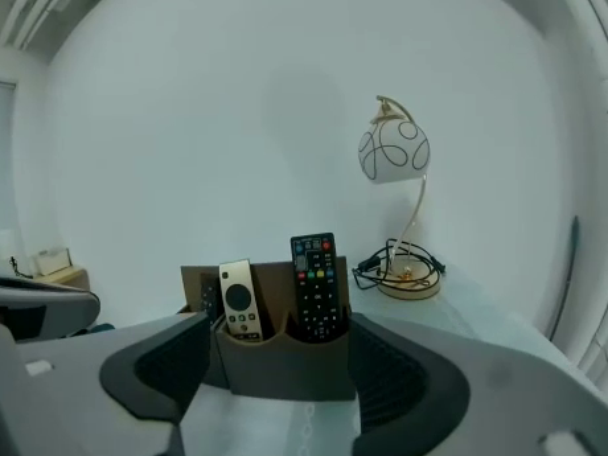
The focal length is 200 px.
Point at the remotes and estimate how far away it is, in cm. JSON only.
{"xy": [312, 282], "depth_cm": 21.4}
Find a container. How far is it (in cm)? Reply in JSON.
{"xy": [286, 374], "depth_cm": 19.8}
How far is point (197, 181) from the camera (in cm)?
66.9
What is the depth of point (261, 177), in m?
0.614
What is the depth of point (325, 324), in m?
0.205
